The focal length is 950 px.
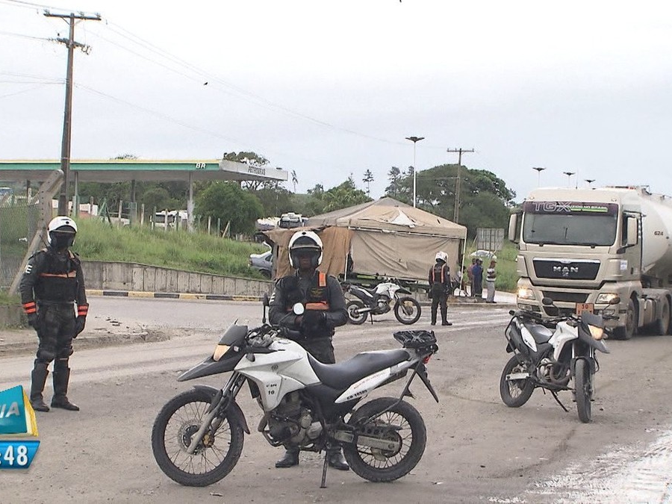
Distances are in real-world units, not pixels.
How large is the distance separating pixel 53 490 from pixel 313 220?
3013 centimetres

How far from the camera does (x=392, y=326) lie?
21820mm

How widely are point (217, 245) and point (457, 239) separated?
45.5 ft

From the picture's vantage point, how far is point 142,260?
37.2 meters

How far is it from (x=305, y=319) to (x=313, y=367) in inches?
27.1

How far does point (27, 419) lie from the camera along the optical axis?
24.6 feet

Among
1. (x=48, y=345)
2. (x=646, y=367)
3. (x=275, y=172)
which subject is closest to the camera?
(x=48, y=345)

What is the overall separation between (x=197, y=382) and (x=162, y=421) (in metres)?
5.05

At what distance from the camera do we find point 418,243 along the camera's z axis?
32.6 metres

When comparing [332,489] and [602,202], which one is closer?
[332,489]

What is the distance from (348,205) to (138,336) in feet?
185

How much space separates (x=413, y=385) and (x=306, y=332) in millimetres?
5157

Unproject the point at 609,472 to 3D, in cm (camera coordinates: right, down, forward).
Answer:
(217, 175, 745)

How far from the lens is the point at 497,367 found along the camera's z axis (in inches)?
572

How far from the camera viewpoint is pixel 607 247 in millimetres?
19490

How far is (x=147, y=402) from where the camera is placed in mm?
10125

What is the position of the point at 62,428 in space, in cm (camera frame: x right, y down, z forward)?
(-246, 158, 856)

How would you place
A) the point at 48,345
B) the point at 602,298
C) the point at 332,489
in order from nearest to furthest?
the point at 332,489, the point at 48,345, the point at 602,298

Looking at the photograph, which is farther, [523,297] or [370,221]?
[370,221]

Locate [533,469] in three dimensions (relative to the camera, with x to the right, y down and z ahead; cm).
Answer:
(158, 174, 754)

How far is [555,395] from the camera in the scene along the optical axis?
10.7 meters

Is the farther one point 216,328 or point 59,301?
point 216,328

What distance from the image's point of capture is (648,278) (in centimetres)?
2219
